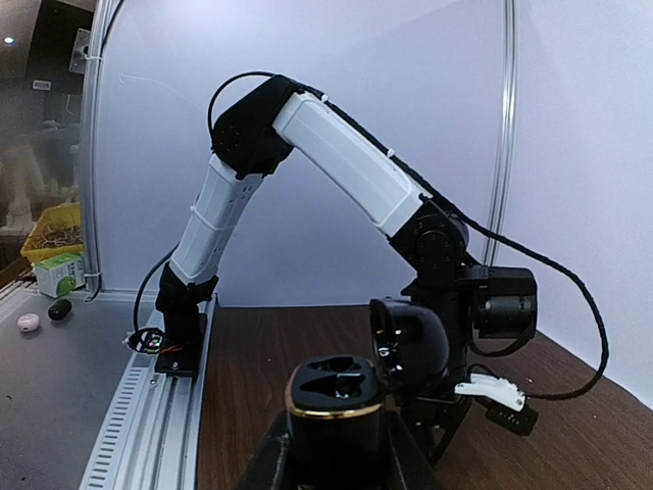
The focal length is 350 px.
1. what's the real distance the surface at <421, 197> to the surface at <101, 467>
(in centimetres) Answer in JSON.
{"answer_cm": 44.6}
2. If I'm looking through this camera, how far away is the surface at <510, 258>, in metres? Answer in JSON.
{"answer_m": 0.840}
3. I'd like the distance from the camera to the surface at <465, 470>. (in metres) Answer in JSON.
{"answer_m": 0.327}
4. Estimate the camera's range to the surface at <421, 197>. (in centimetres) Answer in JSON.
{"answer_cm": 31.3}
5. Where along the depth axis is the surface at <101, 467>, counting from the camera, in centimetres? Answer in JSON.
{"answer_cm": 26.6}
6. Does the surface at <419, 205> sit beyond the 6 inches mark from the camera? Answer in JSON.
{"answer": true}
